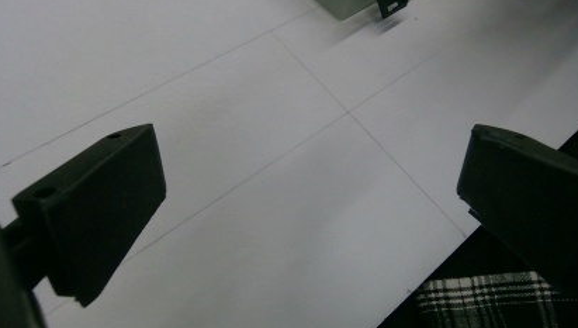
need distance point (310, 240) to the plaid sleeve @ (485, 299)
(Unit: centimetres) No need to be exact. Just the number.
10
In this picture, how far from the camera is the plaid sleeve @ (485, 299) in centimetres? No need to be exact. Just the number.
17
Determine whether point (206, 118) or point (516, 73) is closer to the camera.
point (206, 118)
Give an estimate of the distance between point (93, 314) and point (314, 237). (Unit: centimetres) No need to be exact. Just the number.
12
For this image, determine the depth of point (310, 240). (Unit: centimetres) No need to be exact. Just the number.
18
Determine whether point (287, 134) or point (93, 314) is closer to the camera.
point (93, 314)
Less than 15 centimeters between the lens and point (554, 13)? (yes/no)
no
